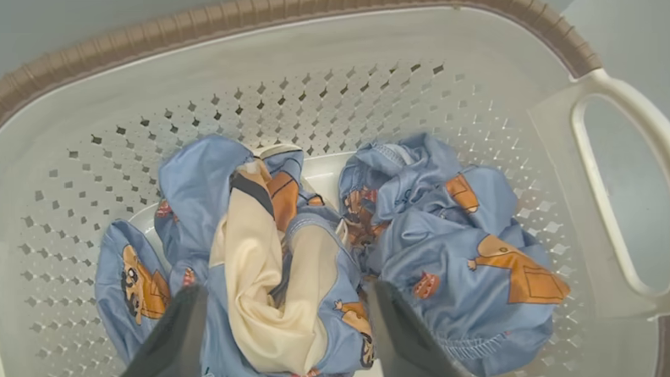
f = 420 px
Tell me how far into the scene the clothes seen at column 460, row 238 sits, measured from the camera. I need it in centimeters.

21 centimeters.

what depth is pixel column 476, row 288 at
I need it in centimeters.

20 centimeters.

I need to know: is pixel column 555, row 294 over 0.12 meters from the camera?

Yes.

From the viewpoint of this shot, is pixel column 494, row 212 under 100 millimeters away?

No.

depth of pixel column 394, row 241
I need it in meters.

0.23 meters.

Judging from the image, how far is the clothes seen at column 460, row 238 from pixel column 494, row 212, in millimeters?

31 millimeters.

